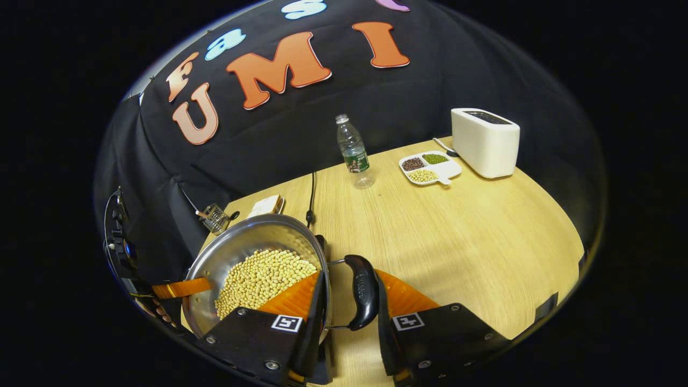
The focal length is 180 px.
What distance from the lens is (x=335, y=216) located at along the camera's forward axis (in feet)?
1.385

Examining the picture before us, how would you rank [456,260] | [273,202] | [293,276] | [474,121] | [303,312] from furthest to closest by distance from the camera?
[273,202] → [474,121] → [456,260] → [293,276] → [303,312]

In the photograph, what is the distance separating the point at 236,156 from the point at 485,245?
912mm

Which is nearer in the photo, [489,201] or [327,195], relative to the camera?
[489,201]

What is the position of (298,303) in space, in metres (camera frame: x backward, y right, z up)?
(-0.090, -0.031, -0.078)

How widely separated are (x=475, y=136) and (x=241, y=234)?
548 mm

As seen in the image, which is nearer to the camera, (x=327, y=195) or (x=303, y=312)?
(x=303, y=312)

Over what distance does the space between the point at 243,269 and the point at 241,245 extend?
0.047m

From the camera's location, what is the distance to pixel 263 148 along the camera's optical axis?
644 mm

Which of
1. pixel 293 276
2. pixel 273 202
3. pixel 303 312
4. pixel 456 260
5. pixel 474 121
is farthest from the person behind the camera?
pixel 273 202

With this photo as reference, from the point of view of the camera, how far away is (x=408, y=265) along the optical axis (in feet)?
0.859

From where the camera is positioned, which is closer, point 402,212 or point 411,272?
point 411,272

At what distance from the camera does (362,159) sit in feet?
1.427

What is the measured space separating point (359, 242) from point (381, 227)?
5.8cm

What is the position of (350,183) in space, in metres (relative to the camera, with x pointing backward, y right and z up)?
(-0.523, 0.017, 0.051)

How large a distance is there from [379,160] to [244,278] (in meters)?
0.547

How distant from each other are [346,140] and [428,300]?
404 mm

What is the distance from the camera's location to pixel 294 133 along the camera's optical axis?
619 millimetres

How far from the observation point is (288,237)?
0.743 ft

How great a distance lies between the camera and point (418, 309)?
7.5 cm

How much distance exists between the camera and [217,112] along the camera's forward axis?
1.650ft

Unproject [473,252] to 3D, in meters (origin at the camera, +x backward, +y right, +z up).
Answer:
(-0.225, 0.226, -0.110)

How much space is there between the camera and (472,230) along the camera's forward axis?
26.1 centimetres
